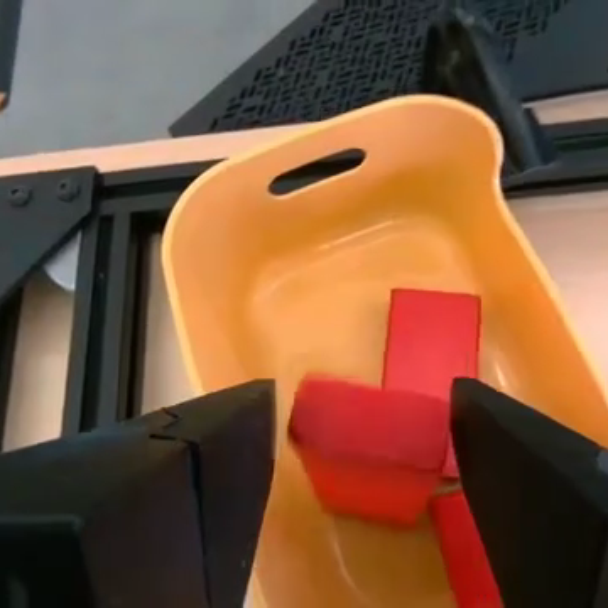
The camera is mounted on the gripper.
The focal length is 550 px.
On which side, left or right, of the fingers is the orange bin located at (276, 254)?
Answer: left
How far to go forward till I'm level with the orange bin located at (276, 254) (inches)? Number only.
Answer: 4.0
